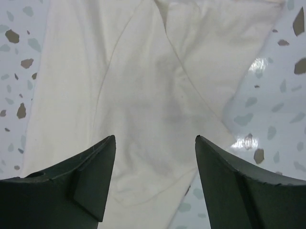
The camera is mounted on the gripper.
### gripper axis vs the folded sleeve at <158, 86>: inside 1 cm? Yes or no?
No

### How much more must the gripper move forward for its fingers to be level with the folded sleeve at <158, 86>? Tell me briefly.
Close to 9.5 cm.

